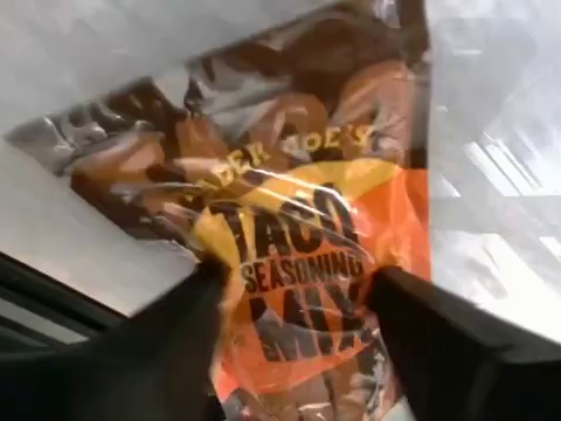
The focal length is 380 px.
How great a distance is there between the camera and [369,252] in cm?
9.9

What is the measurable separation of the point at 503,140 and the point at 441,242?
35 millimetres

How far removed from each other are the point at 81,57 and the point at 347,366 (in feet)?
0.345

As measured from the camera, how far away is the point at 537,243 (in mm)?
121

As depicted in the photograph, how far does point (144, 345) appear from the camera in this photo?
60mm

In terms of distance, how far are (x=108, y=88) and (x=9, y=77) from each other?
0.024 meters

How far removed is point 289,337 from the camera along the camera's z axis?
0.105 meters

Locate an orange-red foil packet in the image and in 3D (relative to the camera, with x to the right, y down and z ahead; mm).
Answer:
(293, 246), at (3, 9, 95)

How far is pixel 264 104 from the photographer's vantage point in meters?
0.084

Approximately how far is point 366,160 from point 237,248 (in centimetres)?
3.8

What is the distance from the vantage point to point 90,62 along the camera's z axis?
86mm

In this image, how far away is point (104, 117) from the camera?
0.289 feet

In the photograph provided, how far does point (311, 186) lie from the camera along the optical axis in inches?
3.60

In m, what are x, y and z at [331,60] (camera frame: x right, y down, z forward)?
(0.011, -0.032, 0.081)

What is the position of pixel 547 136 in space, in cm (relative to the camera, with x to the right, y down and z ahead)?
(6.7, -1.9, 9.9)
